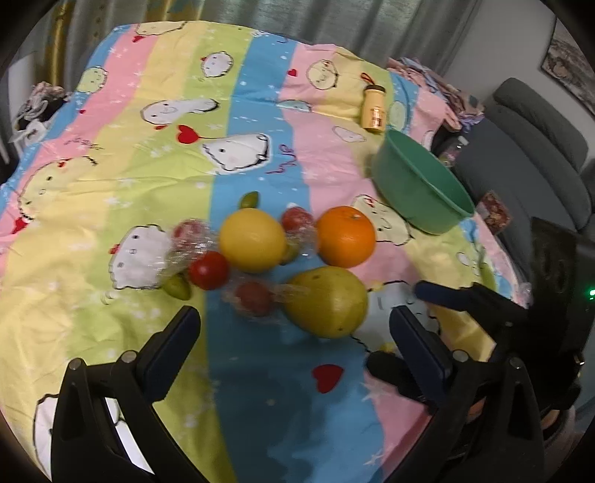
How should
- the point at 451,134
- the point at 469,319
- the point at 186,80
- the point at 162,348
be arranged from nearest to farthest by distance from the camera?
1. the point at 162,348
2. the point at 469,319
3. the point at 186,80
4. the point at 451,134

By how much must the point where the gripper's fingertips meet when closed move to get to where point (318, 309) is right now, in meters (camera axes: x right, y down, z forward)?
(0.014, 0.011, 0.021)

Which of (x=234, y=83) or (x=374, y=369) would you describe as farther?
(x=234, y=83)

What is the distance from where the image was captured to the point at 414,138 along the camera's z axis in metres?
0.70

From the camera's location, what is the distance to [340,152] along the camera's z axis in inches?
15.71

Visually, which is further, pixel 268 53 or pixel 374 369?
pixel 268 53

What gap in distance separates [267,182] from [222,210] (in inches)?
2.64

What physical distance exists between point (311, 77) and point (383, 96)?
8.30 inches

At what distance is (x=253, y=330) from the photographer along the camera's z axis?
16.4 cm

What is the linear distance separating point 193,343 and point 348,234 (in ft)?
0.52

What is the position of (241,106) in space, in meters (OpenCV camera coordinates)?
(-0.128, -0.308, 0.435)

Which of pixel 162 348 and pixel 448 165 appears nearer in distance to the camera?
pixel 162 348

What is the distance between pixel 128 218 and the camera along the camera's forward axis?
18.9cm

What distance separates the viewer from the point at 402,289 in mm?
221

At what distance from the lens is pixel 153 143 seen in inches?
9.74

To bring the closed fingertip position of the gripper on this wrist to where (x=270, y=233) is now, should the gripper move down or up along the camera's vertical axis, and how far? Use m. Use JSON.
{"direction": "up", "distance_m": 0.042}

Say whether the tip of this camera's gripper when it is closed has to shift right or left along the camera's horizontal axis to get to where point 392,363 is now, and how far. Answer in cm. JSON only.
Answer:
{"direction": "right", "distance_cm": 5.0}

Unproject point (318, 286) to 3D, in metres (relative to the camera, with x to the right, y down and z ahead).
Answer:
(0.014, 0.031, 0.158)

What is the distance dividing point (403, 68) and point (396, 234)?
31.38 inches

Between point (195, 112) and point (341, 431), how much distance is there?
1.590 feet

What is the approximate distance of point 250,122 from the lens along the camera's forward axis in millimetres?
393

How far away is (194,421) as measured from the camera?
0.10 meters

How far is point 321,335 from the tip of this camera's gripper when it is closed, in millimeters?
44

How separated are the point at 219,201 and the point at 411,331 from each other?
223 mm

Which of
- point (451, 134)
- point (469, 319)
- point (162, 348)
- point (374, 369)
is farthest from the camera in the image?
point (451, 134)

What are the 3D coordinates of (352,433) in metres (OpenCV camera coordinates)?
(0.042, 0.148, 0.127)

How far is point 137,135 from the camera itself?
27.3 cm
